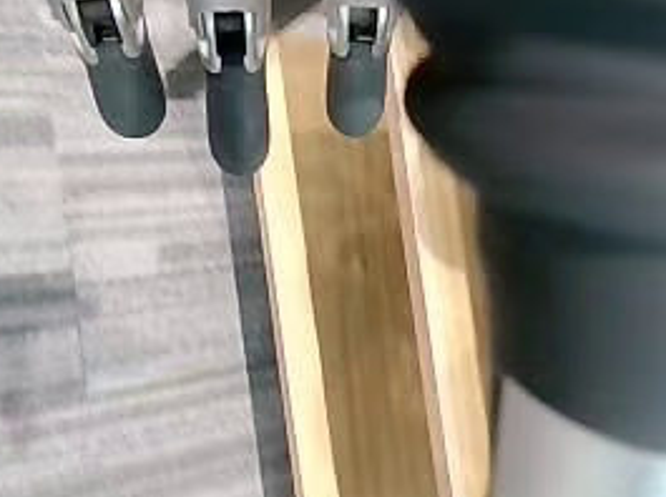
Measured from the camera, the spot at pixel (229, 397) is 0.617 metres away.
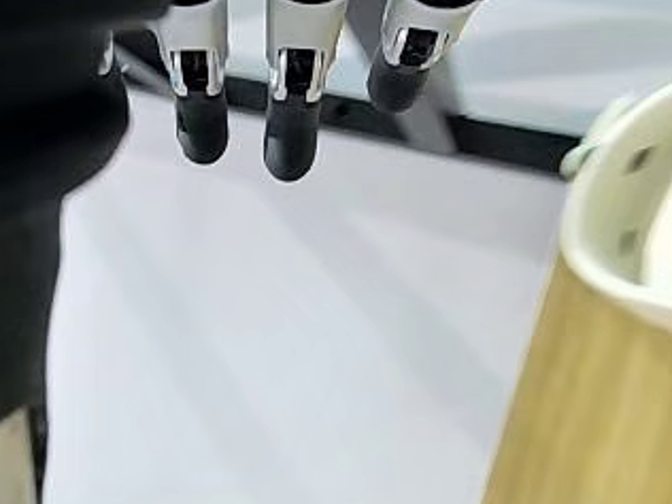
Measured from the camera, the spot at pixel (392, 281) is 0.411 metres away.
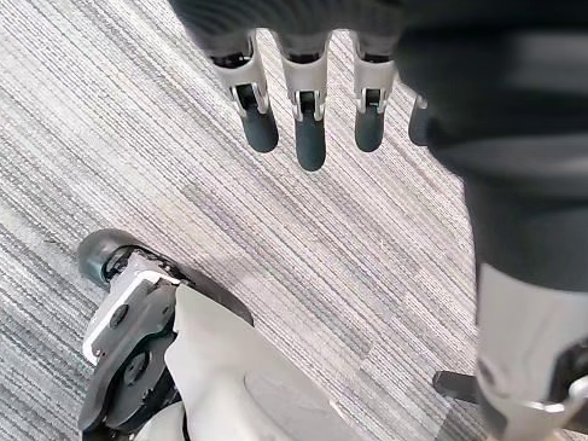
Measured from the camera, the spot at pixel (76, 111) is 0.469 metres away.
